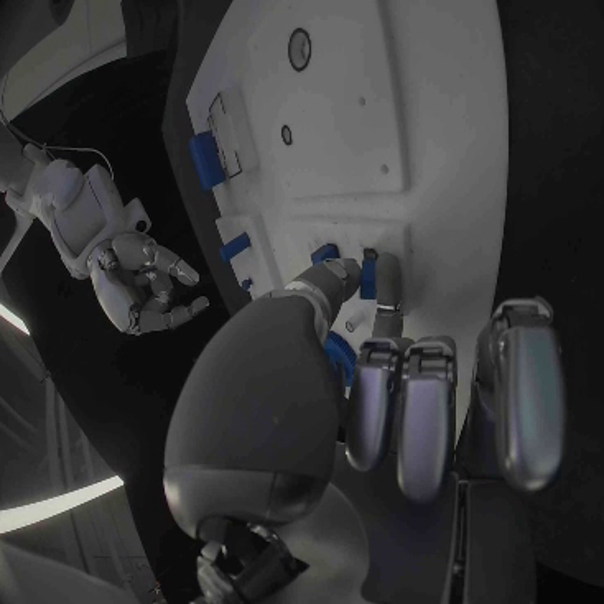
**Question:** Find a small blue peg. Give the pixel, then the depth in centimeters. If it isn't there, say 'skip'.
**Answer:** (371, 274), 12.9 cm

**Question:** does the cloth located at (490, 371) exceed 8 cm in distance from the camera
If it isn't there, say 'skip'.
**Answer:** skip

